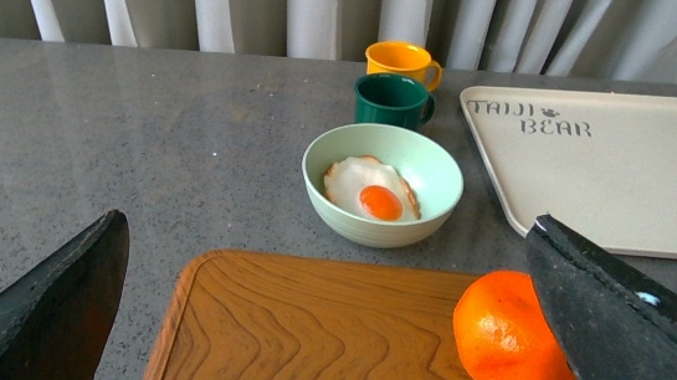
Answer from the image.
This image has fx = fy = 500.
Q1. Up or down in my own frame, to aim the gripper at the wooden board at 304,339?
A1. Down

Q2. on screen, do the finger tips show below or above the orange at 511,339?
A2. Above

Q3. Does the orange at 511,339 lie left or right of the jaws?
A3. Right

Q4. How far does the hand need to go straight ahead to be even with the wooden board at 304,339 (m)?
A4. 0.127 m

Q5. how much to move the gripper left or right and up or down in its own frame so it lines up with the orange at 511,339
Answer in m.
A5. 0.116 m to the right, then 0.162 m down

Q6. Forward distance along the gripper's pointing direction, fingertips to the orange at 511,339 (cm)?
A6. 9.3 cm

